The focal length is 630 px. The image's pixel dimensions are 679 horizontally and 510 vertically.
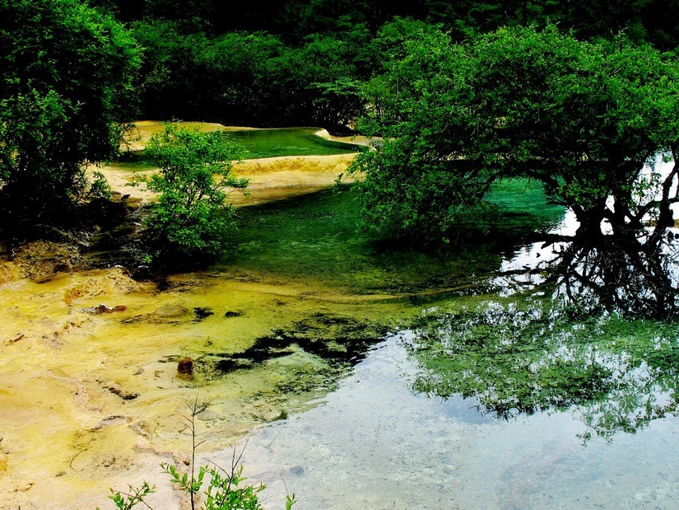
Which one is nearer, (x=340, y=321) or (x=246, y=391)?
(x=246, y=391)

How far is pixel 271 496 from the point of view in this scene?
4.48m

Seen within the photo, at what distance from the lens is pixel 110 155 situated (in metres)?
12.1

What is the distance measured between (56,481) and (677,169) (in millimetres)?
8836

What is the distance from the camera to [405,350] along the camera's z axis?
6983 millimetres

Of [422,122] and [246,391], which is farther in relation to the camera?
[422,122]

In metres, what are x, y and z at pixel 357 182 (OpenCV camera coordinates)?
(0.32, -1.27, 11.06)

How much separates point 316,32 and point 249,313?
30720 millimetres

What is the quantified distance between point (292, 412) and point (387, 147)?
235 inches

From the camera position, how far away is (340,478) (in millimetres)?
4728

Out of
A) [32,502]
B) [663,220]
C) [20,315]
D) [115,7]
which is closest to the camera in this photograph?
[32,502]

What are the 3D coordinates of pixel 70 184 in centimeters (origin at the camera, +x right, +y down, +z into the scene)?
(-470, -124, 1125)

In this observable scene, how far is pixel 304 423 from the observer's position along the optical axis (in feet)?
18.0

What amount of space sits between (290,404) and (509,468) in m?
2.02

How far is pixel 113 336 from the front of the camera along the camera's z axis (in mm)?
7164

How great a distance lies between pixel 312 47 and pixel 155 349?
2262 centimetres

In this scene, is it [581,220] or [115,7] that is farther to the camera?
[115,7]

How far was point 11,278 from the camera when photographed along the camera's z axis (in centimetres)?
900

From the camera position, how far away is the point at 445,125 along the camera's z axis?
9.74 m

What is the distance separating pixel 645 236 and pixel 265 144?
12.6m

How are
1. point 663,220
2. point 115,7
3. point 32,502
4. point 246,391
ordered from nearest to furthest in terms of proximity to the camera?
1. point 32,502
2. point 246,391
3. point 663,220
4. point 115,7

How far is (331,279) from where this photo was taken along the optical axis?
30.6 ft

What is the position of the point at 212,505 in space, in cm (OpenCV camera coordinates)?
(-61, 120, 305)
